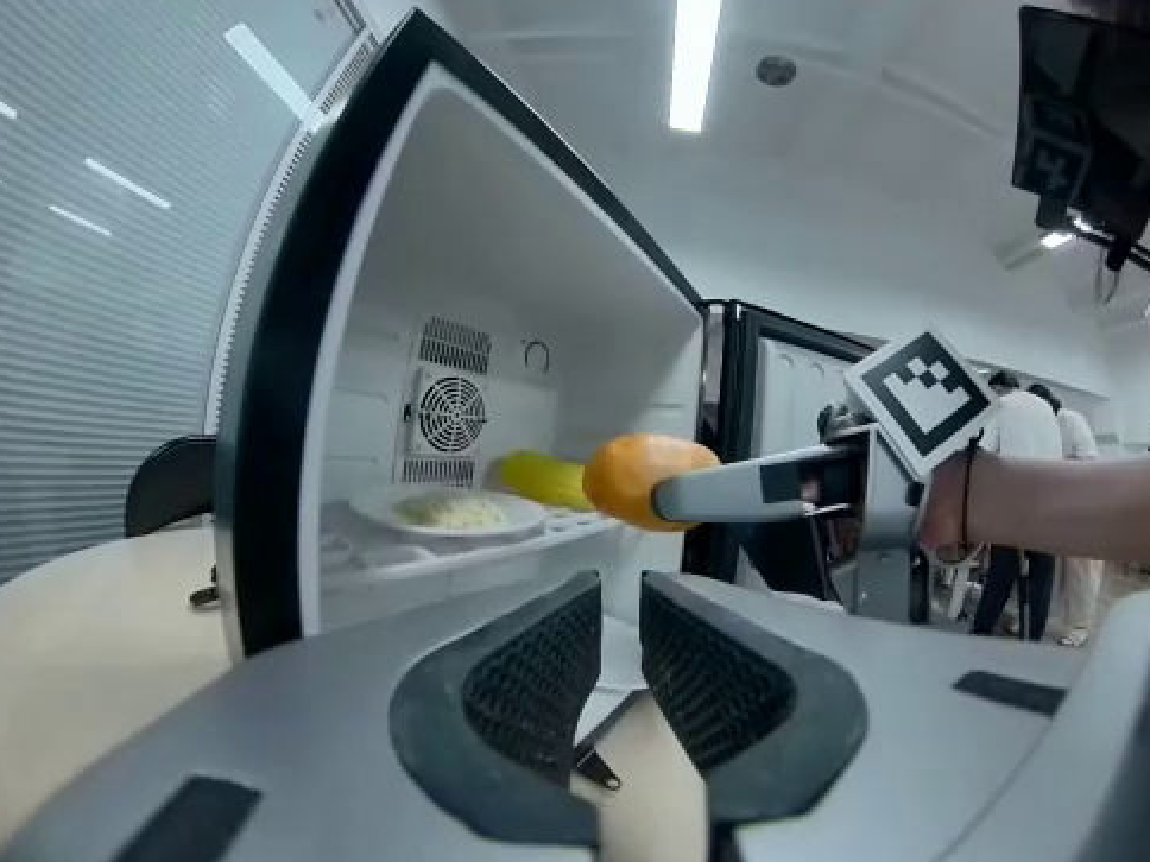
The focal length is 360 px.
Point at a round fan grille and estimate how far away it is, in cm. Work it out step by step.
Pixel: (455, 416)
Opposite edges: (452, 378), (452, 452)
Size in the image = 452 - 378 = 74 px
Real size ≈ 7.8 cm
Distance = focal length · real size / size in the image = 360 · 7.8 / 74 = 37.9 cm
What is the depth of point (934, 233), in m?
2.638
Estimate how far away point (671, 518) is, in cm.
19.0
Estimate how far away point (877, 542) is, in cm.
14.4
